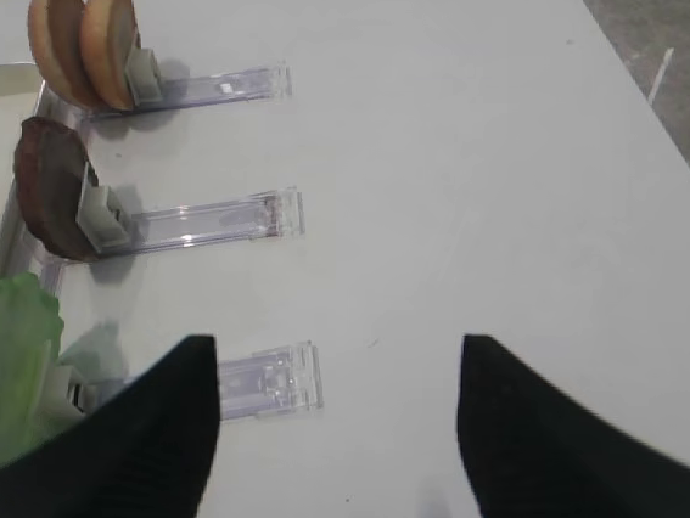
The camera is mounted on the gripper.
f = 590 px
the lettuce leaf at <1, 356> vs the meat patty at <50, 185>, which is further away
the meat patty
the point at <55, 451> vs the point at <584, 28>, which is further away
the point at <584, 28>
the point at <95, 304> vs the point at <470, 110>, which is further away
the point at <470, 110>
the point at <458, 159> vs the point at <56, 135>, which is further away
the point at <458, 159>
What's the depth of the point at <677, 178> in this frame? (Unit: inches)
16.2 in
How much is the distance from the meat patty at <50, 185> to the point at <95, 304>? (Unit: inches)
3.3 in
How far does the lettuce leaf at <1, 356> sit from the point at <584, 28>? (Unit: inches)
19.7 in
